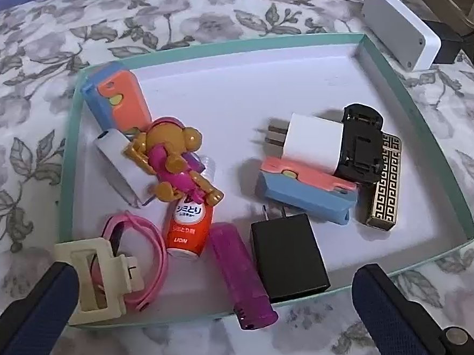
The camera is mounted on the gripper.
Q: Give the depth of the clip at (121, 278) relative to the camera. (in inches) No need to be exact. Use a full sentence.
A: The z-distance from the camera to the clip at (121, 278) is 7 inches.
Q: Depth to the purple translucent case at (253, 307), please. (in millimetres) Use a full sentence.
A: Seen from the camera, the purple translucent case at (253, 307) lies at a depth of 163 millimetres.
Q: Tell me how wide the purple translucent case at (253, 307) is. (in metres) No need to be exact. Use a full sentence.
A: The purple translucent case at (253, 307) measures 0.02 metres across.
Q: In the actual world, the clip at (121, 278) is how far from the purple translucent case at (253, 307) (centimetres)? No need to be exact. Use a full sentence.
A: distance from the clip at (121, 278) to the purple translucent case at (253, 307) is roughly 8 centimetres
